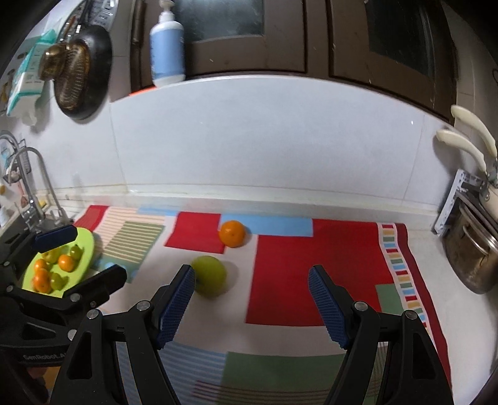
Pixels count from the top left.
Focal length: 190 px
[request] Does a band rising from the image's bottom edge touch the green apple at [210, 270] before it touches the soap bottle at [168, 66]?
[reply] yes
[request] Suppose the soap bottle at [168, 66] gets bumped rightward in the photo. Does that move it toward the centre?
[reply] yes
